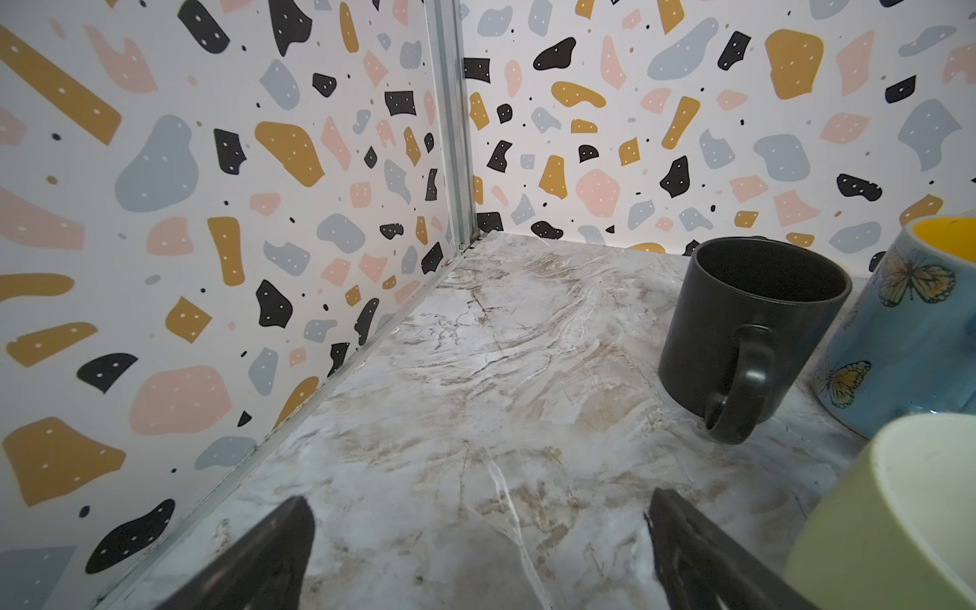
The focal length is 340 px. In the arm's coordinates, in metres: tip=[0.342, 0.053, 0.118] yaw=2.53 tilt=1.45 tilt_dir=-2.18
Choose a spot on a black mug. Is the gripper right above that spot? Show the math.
Black mug: at (750, 327)
Where the gripper would land: below the image
Gap right in the image ≈ 0.154 m
Gap up in the image ≈ 0.107 m
Image right, in the arm's axes = (cos(yaw), sin(yaw)) = (cos(2.53), sin(2.53)) = (-0.819, 0.574)
Image up, in the arm's axes = (-sin(yaw), cos(yaw)) = (-0.574, -0.819)
Move = gap right × image right + gap up × image up = 0.154 × (-0.819, 0.574) + 0.107 × (-0.574, -0.819) = (-0.188, 0.001) m
Target = tip + move = (0.342, 0.053) + (-0.188, 0.001) = (0.154, 0.054) m
Distance to move = √((-0.188)² + 0.001²) = 0.188 m
Lined up (within 0.02 m)? 0.188 ≥ 0.02, so no
